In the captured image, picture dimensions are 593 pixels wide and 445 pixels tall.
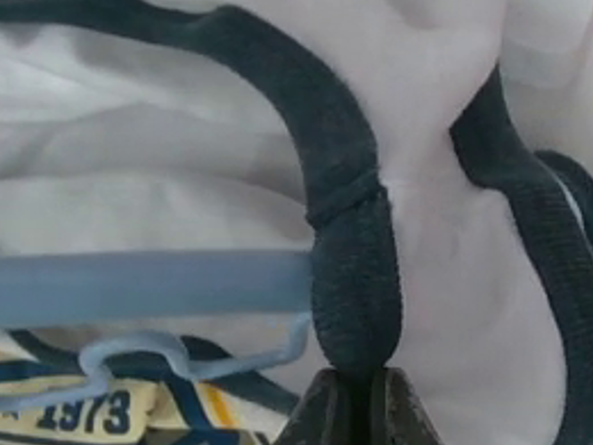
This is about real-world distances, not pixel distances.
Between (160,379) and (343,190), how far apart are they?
12.8cm

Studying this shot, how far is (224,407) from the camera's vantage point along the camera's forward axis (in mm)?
265

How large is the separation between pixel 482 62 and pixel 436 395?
95 mm

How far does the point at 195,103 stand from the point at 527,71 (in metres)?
0.102

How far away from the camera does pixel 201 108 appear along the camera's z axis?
0.924 ft

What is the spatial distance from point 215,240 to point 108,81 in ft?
0.204

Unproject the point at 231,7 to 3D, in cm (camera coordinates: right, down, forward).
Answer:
(-1.7, -5.9, 25.1)

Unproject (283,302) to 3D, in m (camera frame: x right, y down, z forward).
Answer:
(-0.002, 0.014, 0.154)

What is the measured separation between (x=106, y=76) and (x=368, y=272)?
0.165 meters

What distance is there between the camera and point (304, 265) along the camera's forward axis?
0.504ft

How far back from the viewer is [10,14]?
28.3 centimetres

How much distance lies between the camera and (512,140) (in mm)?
248

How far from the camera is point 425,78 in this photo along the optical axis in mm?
224

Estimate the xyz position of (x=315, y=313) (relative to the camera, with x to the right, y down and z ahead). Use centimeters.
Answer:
(0.3, 1.5, 14.5)

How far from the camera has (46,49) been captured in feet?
0.936

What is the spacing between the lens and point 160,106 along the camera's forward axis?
28.7 centimetres

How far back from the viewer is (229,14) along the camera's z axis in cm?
24.6
